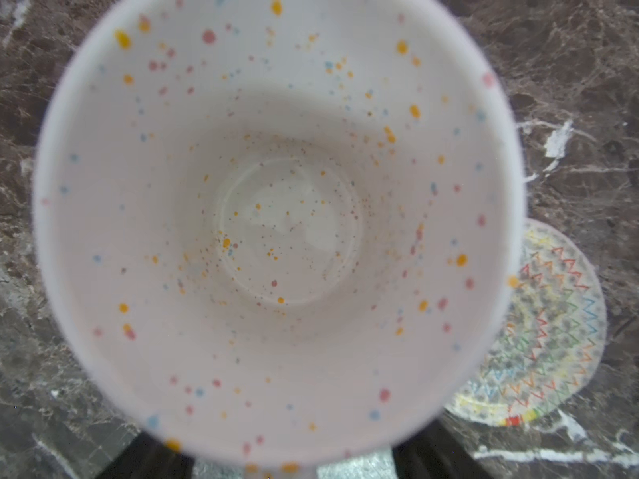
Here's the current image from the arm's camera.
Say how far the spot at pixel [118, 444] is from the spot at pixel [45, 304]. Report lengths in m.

0.086

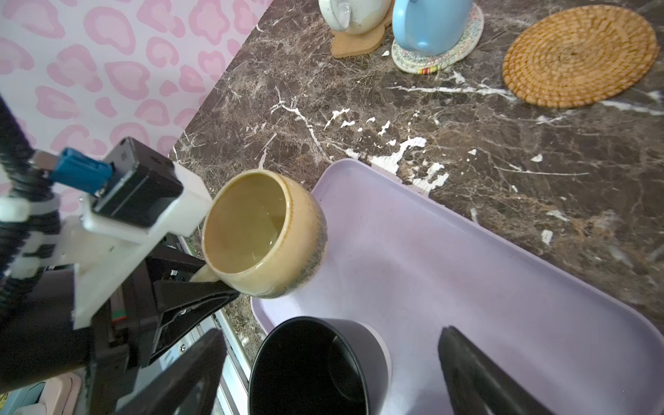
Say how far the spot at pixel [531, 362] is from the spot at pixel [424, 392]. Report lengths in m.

0.084

